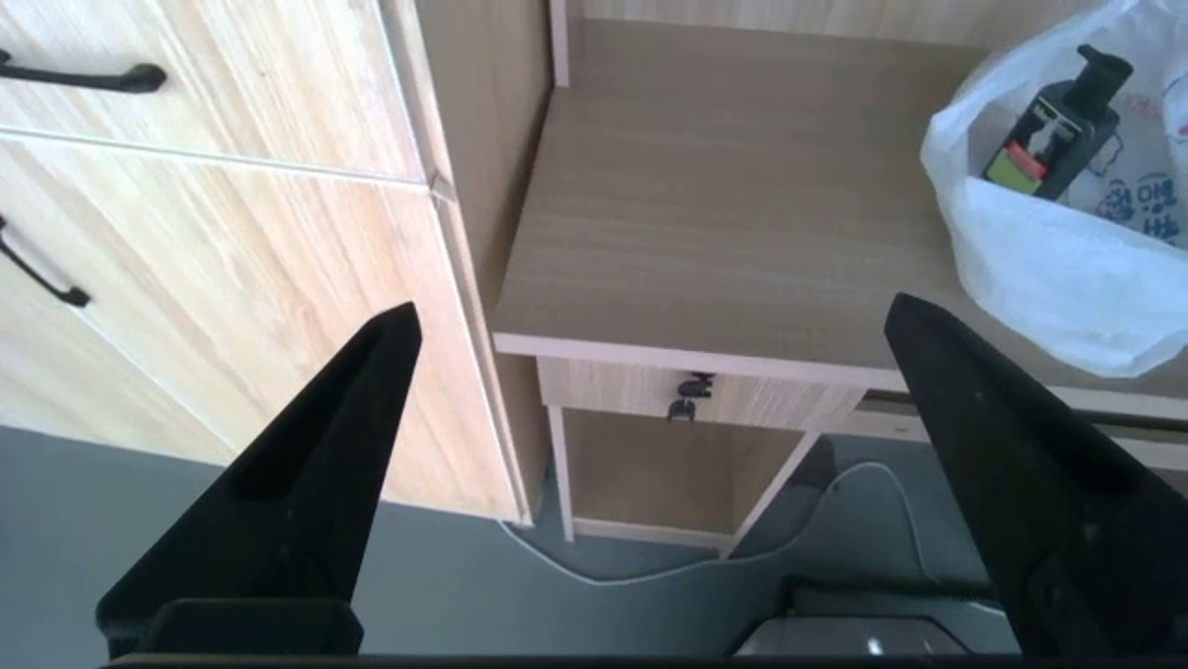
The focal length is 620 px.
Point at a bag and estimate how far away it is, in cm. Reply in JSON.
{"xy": [1070, 262], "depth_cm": 42.7}
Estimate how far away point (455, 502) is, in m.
1.022
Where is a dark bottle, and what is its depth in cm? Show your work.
Pixel: (1062, 131)
Edge pixels: (1034, 101), (1094, 153)
Size in the image = √((1094 − 1034)² + (153 − 101)²) = 79 px
Actual size ≈ 6.6 cm
Depth = focal length × actual size / size in the image = 620 × 6.6 / 79 = 51.8 cm
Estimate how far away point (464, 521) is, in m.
1.130
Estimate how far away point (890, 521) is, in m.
1.126
